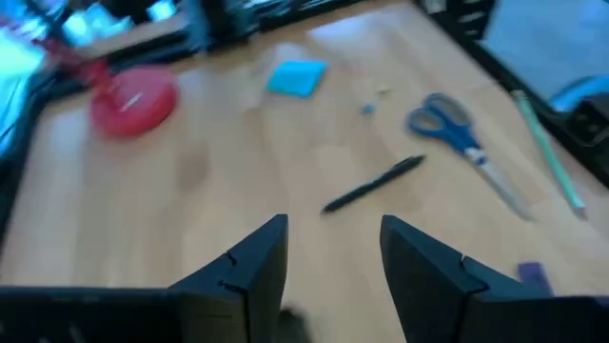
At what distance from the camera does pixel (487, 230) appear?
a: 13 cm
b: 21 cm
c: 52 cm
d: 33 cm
d
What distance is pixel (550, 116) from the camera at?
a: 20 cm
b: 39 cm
b
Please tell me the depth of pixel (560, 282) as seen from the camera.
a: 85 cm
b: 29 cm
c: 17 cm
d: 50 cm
b
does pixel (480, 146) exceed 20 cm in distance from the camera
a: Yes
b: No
a
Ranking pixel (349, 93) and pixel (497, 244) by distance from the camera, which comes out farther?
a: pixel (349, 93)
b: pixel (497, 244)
a
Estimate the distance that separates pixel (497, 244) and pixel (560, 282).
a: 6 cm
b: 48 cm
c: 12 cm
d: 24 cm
a
